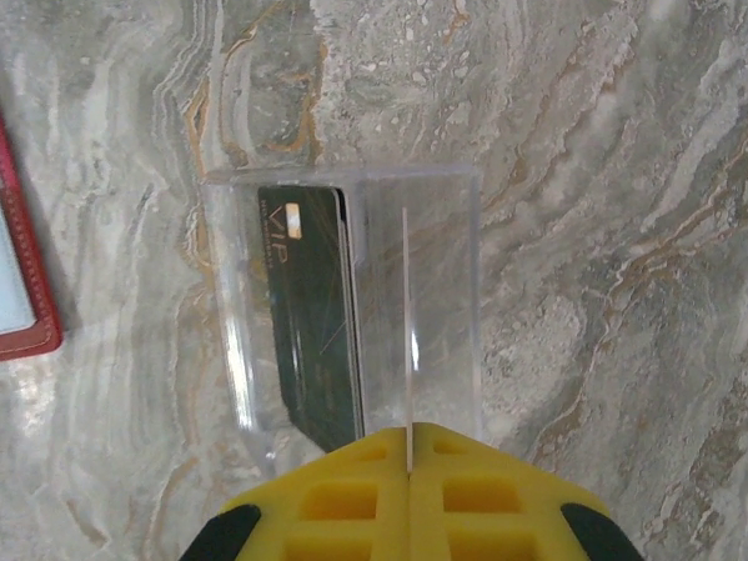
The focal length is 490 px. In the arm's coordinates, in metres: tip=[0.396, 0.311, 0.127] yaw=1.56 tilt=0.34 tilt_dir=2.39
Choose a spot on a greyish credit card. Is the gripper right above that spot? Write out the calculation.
Greyish credit card: at (304, 218)
Where the gripper would land: (363, 348)
Offset right in the picture ≈ -0.014 m
Offset up in the picture ≈ 0.037 m
Picture right, in the arm's axes = (cos(yaw), sin(yaw)) = (cos(1.56), sin(1.56)) = (0.011, 1.000)
Picture up, in the arm's axes = (-sin(yaw), cos(yaw)) = (-1.000, 0.011)
Move = offset right · picture right + offset up · picture up = -0.014 · (0.011, 1.000) + 0.037 · (-1.000, 0.011) = (-0.037, -0.014) m
Goal = tip + move = (0.396, 0.311) + (-0.037, -0.014) = (0.359, 0.297) m
Distance to move = √((-0.037)² + (-0.014)²) = 0.040 m
Lined up (within 0.02 m)? 0.040 ≥ 0.02, so no
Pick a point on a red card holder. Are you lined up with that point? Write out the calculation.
Red card holder: at (40, 339)
Where the gripper would land: (363, 348)
Offset right in the picture ≈ -0.108 m
Offset up in the picture ≈ -0.004 m
Picture right, in the arm's axes = (cos(yaw), sin(yaw)) = (cos(1.56), sin(1.56)) = (0.011, 1.000)
Picture up, in the arm's axes = (-sin(yaw), cos(yaw)) = (-1.000, 0.011)
Move = offset right · picture right + offset up · picture up = -0.108 · (0.011, 1.000) + (-0.004) · (-1.000, 0.011) = (0.003, -0.108) m
Goal = tip + move = (0.396, 0.311) + (0.003, -0.108) = (0.399, 0.203) m
Distance to move = √(0.003² + (-0.108)²) = 0.108 m
Lined up (within 0.02 m)? 0.108 ≥ 0.02, so no
